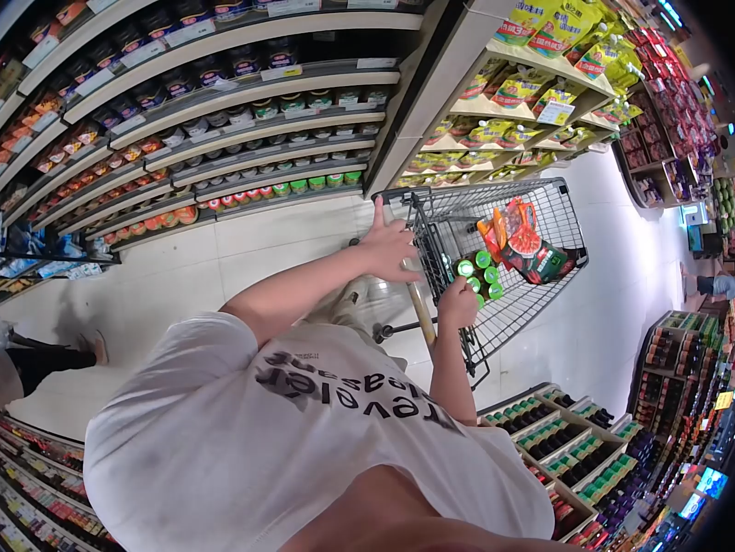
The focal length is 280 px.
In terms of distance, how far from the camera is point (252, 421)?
0.178 metres

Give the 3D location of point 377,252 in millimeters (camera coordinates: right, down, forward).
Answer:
(19, -44, 528)

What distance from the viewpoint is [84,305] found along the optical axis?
3.812 feet

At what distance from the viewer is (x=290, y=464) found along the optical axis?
161 mm

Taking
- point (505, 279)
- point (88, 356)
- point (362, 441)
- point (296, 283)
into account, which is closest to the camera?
point (362, 441)

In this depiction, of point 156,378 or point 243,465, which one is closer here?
point 243,465

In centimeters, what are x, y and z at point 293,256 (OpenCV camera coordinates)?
(-37.4, -9.8, 140.4)

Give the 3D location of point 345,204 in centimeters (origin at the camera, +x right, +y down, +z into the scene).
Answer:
(-11.1, -36.8, 142.2)

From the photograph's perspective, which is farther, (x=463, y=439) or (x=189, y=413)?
(x=463, y=439)

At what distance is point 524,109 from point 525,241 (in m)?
0.512

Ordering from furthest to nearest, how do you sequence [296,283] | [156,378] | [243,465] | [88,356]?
1. [88,356]
2. [296,283]
3. [156,378]
4. [243,465]

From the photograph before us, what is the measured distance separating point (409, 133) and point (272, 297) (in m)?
0.649

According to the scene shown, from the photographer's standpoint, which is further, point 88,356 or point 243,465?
point 88,356

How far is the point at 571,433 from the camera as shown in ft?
3.433

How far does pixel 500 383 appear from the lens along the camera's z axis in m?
1.615

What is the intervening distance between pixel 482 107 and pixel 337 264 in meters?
0.625

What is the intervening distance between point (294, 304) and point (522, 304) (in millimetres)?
804

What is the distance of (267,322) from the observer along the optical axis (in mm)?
360

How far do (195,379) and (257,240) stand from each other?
51.07 inches

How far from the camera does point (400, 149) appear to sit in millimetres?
885

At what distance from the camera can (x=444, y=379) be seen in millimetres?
514

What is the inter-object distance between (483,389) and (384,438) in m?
1.685

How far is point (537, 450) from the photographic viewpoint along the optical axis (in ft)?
3.396
